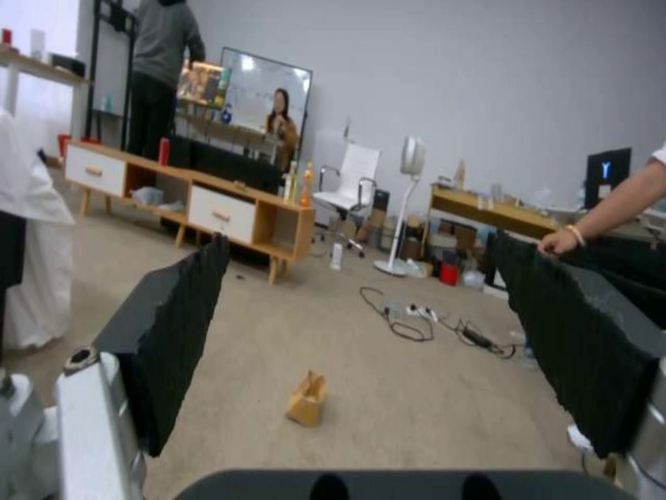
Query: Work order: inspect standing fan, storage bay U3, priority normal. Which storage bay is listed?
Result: The storage bay listed is U3.
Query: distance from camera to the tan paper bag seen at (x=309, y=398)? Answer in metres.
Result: I'd estimate 1.07m.
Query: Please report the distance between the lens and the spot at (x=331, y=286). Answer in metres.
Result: Depth: 2.34m.
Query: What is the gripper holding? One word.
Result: Nothing
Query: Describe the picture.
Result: A gripper's two dark jaws are open over a bare floor with a small brown paper bag on it, in a cluttered room with furniture and people in the background.
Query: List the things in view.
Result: A wooden TV stand, a white office chair, a white standing fan, cables, bottles, a small paper bag, desks, people and a gripper's dark jaws are in view.
